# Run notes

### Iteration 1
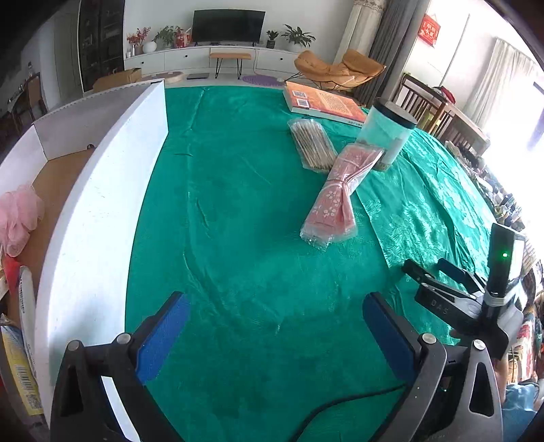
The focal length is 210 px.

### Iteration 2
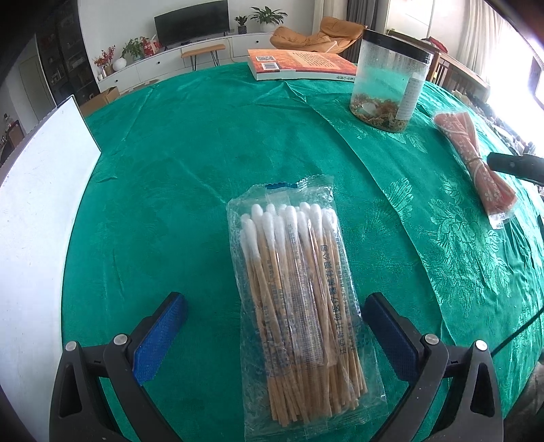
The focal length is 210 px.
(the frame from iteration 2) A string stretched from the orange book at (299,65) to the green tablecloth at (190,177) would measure 28.7 centimetres.
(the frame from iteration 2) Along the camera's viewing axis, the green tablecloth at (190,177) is 15.9 centimetres out.
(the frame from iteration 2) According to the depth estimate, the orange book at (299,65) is 27.0 centimetres from the camera.
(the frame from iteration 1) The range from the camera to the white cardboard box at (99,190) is 11.1 centimetres.
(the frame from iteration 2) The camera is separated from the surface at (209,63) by 174.3 centimetres.
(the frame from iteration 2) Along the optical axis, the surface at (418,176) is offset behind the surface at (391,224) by 2.9 centimetres.
